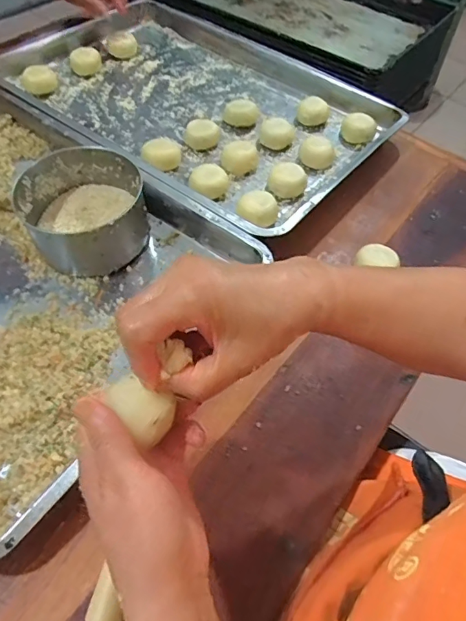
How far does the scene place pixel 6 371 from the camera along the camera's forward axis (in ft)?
1.486

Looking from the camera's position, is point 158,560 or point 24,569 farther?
point 24,569

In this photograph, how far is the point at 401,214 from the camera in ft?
2.138

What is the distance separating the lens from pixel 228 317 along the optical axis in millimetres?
264

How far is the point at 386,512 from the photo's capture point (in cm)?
39.0

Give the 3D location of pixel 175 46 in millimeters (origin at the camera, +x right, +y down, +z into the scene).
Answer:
(-111, -507, 863)

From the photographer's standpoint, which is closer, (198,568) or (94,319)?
(198,568)

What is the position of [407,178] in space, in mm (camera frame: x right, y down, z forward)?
(267, -202, 693)

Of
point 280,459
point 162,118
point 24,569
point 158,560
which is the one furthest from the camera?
point 162,118

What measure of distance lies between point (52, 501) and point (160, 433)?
0.479 feet

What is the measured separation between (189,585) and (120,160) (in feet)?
1.474

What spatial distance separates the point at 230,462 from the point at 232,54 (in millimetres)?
738

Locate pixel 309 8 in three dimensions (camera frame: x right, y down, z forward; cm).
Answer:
(17.0, -66.9, 98.8)

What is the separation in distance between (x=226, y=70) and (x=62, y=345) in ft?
2.010

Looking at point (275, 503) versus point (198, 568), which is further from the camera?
point (275, 503)

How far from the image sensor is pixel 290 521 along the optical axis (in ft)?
1.346

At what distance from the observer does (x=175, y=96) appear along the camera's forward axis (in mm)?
773

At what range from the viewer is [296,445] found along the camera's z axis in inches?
17.72

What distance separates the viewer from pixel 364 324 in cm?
31.3

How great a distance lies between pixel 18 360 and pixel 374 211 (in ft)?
1.615

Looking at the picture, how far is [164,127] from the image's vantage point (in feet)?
2.369

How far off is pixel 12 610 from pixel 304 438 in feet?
0.908

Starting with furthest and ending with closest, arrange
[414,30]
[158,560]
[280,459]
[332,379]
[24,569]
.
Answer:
[414,30] > [332,379] > [280,459] > [24,569] > [158,560]
